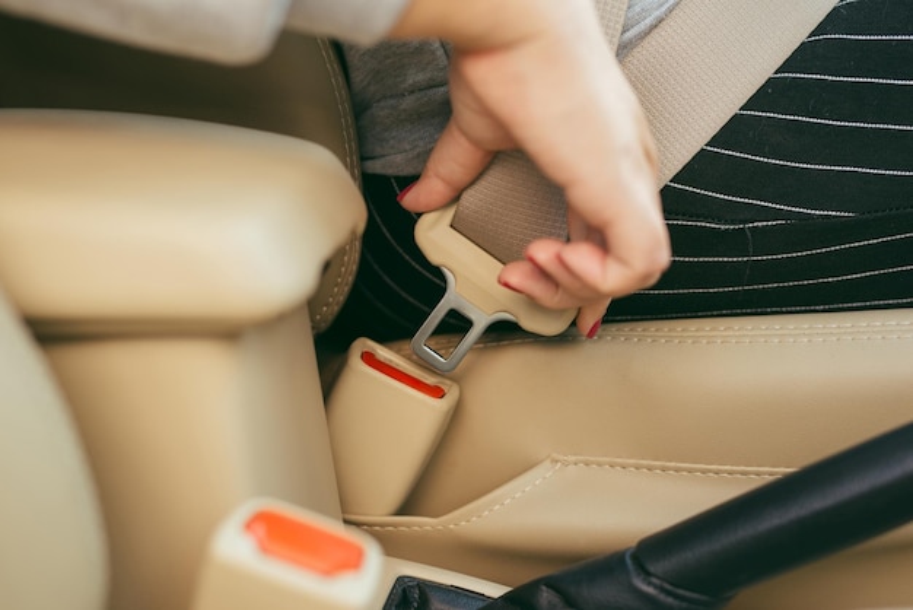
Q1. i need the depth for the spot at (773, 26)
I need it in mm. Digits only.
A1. 536

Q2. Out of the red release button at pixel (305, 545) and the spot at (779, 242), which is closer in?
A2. red release button at pixel (305, 545)

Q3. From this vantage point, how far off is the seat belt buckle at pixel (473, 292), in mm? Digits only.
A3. 551

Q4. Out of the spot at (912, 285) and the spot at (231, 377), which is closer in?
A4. spot at (231, 377)

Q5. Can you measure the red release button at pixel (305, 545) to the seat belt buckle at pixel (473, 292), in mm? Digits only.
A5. 174

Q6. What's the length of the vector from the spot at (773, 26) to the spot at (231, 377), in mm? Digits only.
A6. 240

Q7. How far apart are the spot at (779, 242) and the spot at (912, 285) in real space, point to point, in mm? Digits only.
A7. 52

